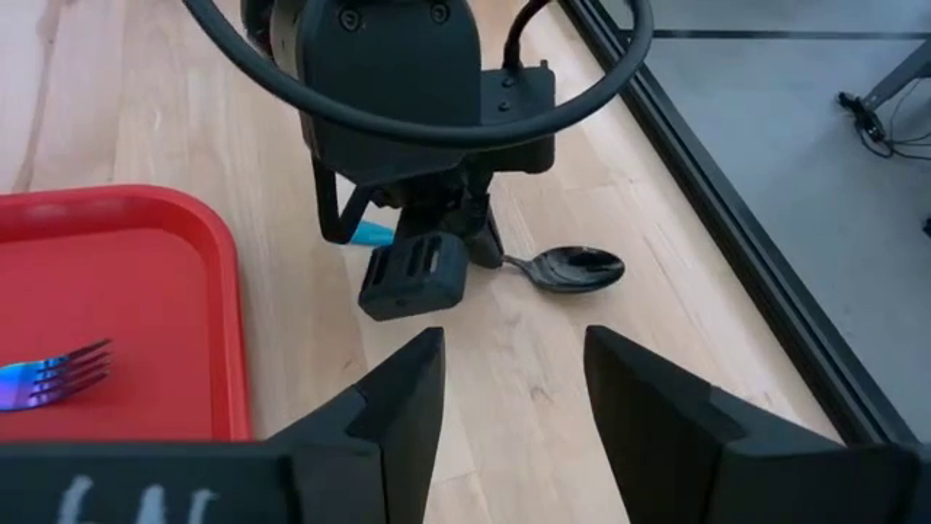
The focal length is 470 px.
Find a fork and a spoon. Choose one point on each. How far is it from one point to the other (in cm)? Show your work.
Fork: pixel (40, 383), depth ≈ 23.6 cm
Spoon: pixel (570, 270), depth ≈ 32.9 cm
Offset in the image plane ≈ 29.5 cm
Depth offset = 32.9 − 23.6 = 9.3 cm
Distance = √(offset in the image plane² + depth offset²) = √(29.5² + 9.3²) = 30.9 cm
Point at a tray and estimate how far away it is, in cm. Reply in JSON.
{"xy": [118, 252], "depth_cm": 28.7}
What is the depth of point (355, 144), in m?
0.144
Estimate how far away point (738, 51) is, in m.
2.270
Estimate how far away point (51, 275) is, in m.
0.272
